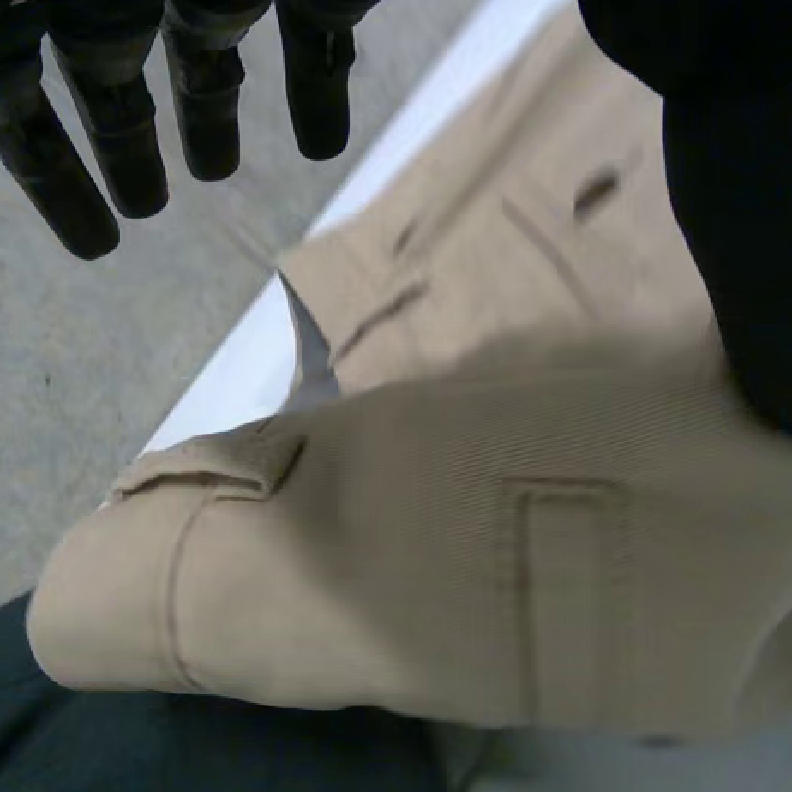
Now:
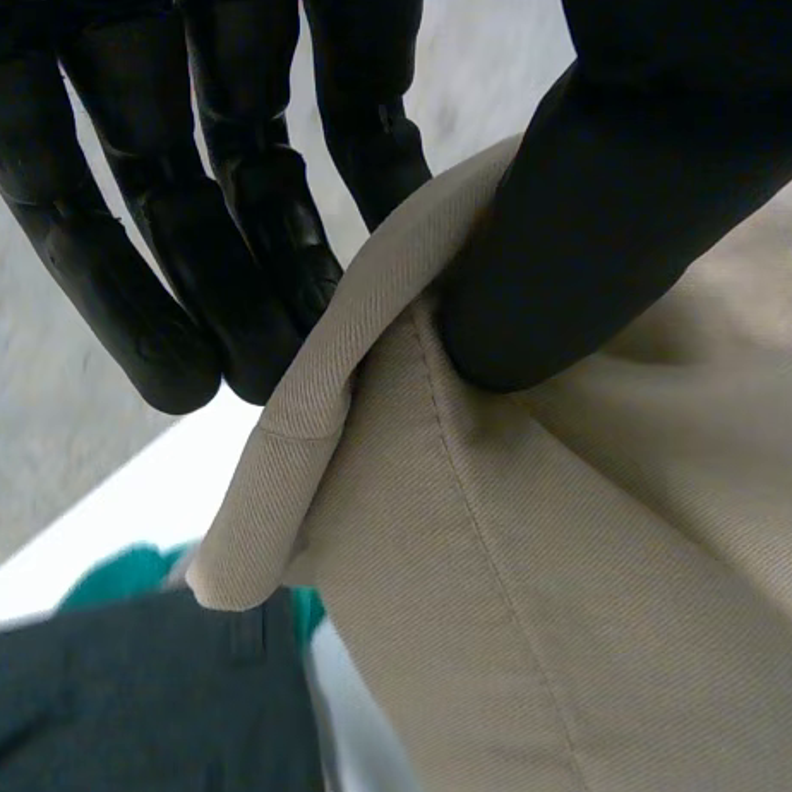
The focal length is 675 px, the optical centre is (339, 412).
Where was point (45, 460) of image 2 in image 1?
[32, 497]
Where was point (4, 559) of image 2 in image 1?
hidden
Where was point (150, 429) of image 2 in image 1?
[134, 439]
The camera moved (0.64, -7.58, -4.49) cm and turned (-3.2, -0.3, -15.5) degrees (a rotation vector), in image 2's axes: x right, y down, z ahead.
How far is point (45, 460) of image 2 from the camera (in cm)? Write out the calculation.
Same point in image 1: (32, 497)
Lens distortion: small
With the camera's turn undone = (32, 497) rotated by (3.2, 0.3, 15.5) degrees = (30, 375)
Disparity in y = 375 - 460 = -85 px
Pixels from centre = 375 - 412 = -37 px
Depth = (focal length · move down - pixels from centre · move ahead) / disparity = (675 · (-7.58) - (-37) · (-4.49)) / (-85) = (-5116.5 - 166.13) / (-85) = -5282.63 / (-85) = 62.1 cm
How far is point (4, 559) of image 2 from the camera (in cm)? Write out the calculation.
Same point in image 1: hidden, so can't triangulate
Depth by eye ≈ 62.9 cm
